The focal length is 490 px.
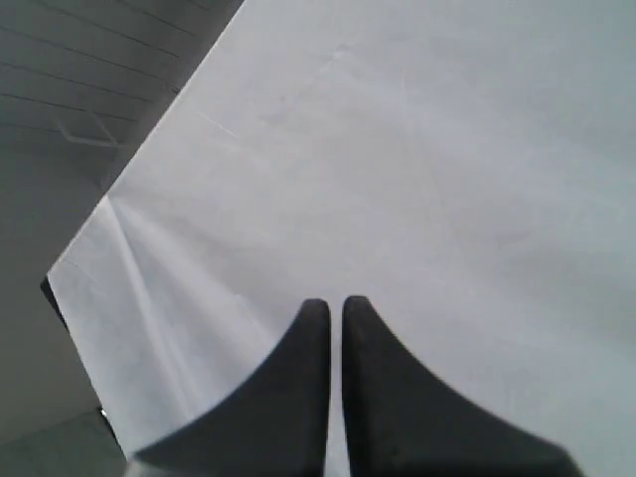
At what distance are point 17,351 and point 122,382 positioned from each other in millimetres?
1314

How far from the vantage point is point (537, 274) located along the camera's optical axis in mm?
627

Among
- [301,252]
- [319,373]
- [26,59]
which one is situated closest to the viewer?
[319,373]

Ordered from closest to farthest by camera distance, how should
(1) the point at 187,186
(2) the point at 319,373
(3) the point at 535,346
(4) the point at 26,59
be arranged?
1. (2) the point at 319,373
2. (3) the point at 535,346
3. (1) the point at 187,186
4. (4) the point at 26,59

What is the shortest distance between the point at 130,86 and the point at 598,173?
1.963 meters

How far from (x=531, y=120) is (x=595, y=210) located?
0.135 m

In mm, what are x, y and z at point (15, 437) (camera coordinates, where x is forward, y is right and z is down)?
(2115, -1293, 936)

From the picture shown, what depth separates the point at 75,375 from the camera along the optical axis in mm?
2173

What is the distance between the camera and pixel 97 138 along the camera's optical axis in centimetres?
222.5

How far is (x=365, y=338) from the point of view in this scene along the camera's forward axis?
0.093 meters

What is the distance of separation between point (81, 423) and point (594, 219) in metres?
2.377

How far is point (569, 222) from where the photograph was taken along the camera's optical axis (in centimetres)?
61.2

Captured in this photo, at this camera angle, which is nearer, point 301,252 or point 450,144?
point 450,144

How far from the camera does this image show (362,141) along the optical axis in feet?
2.342

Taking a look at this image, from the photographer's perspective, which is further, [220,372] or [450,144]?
[220,372]

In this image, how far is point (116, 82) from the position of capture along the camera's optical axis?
6.678ft

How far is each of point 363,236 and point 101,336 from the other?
50.2 centimetres

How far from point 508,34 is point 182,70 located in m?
1.866

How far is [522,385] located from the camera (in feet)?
2.089

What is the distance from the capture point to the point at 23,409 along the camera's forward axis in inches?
80.59

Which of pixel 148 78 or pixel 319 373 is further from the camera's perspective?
pixel 148 78

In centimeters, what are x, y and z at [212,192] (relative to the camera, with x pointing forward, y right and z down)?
(80.2, -17.1, -4.5)

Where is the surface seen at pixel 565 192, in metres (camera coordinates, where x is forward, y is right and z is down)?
(0.612, 0.309, -0.034)
